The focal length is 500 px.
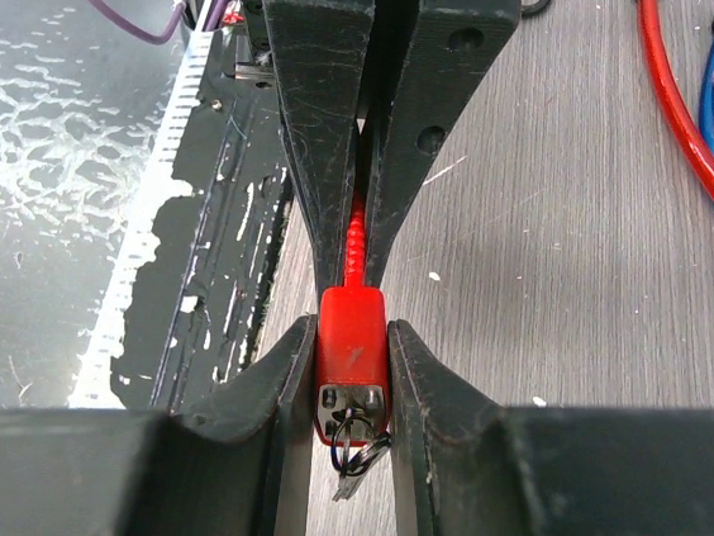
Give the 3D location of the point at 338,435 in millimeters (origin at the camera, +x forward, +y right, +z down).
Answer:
(117, -4, 39)

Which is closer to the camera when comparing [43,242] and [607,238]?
[607,238]

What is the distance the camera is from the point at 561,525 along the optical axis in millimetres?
31

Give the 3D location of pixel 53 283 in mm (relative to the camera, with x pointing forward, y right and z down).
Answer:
(404, -247, 12)

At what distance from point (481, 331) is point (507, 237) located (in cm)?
6.9

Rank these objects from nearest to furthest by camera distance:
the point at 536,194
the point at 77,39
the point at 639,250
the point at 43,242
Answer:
the point at 639,250 → the point at 536,194 → the point at 43,242 → the point at 77,39

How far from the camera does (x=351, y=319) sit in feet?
0.413

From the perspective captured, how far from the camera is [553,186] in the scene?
0.350 m

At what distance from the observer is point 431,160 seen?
5.56 inches

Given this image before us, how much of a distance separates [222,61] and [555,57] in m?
0.284

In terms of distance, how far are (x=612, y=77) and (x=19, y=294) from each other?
0.499m

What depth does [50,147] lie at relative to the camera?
45.6 cm

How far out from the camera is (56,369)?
0.377 m

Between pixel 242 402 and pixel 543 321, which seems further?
pixel 543 321

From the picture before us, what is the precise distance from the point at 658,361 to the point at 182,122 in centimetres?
40.7

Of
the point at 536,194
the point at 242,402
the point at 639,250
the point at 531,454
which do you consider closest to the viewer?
the point at 531,454

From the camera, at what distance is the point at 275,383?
3.66 inches

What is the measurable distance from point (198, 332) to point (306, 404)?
27.8cm

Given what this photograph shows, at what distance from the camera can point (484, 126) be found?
378mm

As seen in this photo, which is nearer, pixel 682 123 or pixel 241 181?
pixel 682 123

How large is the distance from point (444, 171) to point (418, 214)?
40mm

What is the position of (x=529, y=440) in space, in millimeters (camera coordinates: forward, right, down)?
(35, 12, 12)

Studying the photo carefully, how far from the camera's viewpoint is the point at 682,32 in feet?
1.217
